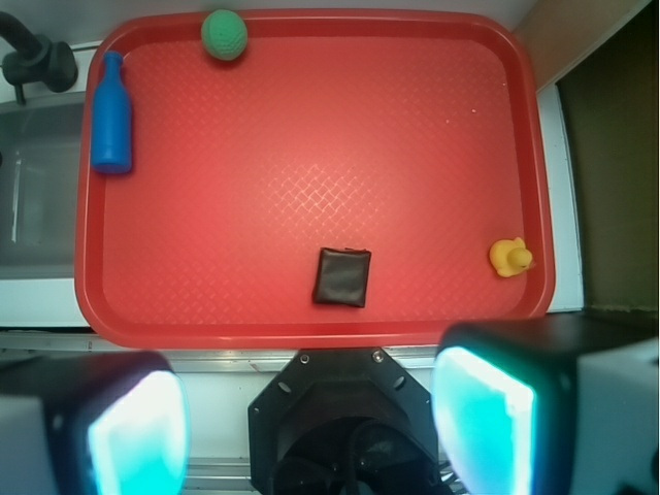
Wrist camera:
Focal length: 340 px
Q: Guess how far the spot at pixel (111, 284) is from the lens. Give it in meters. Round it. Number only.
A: 0.30
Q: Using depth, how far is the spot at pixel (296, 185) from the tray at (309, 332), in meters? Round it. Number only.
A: 0.13
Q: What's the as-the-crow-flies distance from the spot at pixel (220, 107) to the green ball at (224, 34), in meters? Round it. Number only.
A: 0.06
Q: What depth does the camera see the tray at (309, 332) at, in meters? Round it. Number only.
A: 0.29
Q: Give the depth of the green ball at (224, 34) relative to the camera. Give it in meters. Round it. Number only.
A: 0.30
